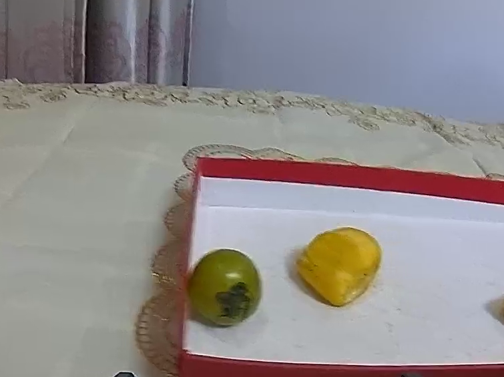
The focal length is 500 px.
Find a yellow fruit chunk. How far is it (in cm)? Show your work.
Position in the image: (338, 264)
Edges: (315, 236), (367, 287)
Span in pixels = √((367 − 315)² + (287 − 236)²) = 73 px
True span ≈ 4.0 cm
Distance from the camera = focal length × true span ÷ span in pixels = 500 × 4.0 ÷ 73 = 27.4 cm
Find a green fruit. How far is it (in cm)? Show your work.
Position in the image: (223, 282)
Edges: (219, 325), (229, 249)
Span in pixels = √((229 − 219)² + (325 − 249)²) = 77 px
True span ≈ 3.5 cm
Distance from the camera = focal length × true span ÷ span in pixels = 500 × 3.5 ÷ 77 = 22.7 cm
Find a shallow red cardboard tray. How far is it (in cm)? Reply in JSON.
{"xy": [460, 240], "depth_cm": 33.6}
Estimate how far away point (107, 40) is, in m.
0.831
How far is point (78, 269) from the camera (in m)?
0.261
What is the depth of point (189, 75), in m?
1.314
